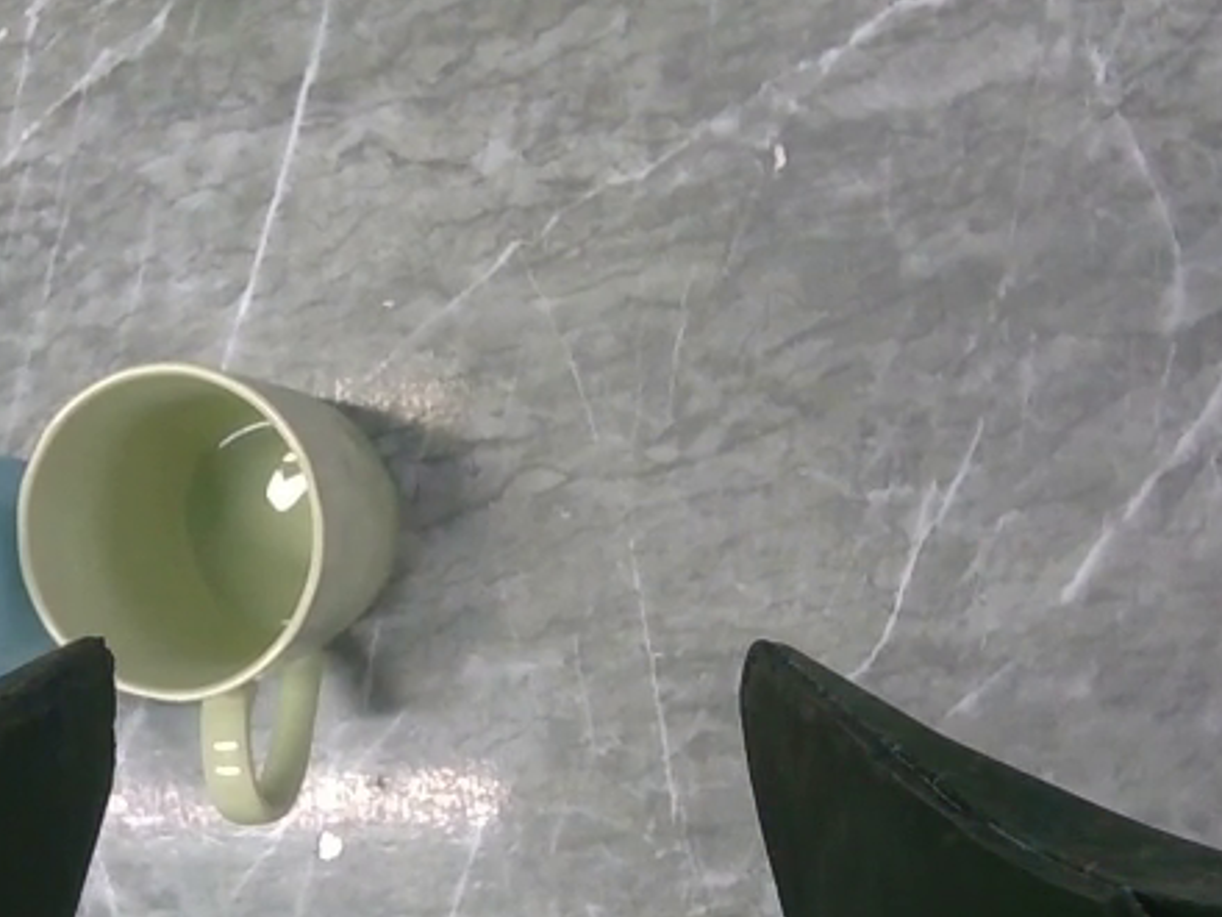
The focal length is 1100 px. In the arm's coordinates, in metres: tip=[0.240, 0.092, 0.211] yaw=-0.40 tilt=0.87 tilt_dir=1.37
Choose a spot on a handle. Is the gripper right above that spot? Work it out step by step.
Handle: pixel (251, 796)
Where the gripper would land: (604, 576)
Gap right in the image ≈ -0.084 m
Gap up in the image ≈ -0.055 m
Image right, in the arm's axes = (cos(yaw), sin(yaw)) = (cos(-0.40), sin(-0.40)) = (0.921, -0.389)
Image up, in the arm's axes = (-sin(yaw), cos(yaw)) = (0.389, 0.921)
Move = gap right * image right + gap up * image up = -0.084 * (0.921, -0.389) + (-0.055) * (0.389, 0.921) = (-0.099, -0.018) m
New position = tip + move = (0.240, 0.092) + (-0.099, -0.018) = (0.141, 0.074) m
Distance to move = sqrt((-0.099)^2 + (-0.018)^2) = 0.101 m
Lined up (within 0.02 m)? 0.101 >= 0.02, so no
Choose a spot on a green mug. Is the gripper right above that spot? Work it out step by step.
Green mug: pixel (206, 512)
Where the gripper would land: (604, 576)
Gap right in the image ≈ -0.134 m
Gap up in the image ≈ 0.021 m
Image right, in the arm's axes = (cos(yaw), sin(yaw)) = (cos(-0.40), sin(-0.40)) = (0.921, -0.389)
Image up, in the arm's axes = (-sin(yaw), cos(yaw)) = (0.389, 0.921)
Move = gap right * image right + gap up * image up = -0.134 * (0.921, -0.389) + 0.021 * (0.389, 0.921) = (-0.115, 0.071) m
New position = tip + move = (0.240, 0.092) + (-0.115, 0.071) = (0.125, 0.163) m
Distance to move = sqrt((-0.115)^2 + 0.071^2) = 0.135 m
Lined up (within 0.02 m)? 0.135 >= 0.02, so no
